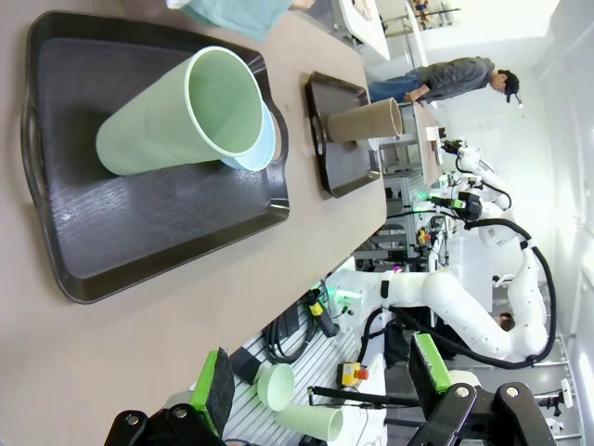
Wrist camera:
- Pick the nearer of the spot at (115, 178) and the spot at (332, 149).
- the spot at (115, 178)
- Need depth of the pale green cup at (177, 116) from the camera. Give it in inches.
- approximately 8.3 inches
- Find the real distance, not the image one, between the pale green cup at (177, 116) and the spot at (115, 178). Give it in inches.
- approximately 5.9 inches
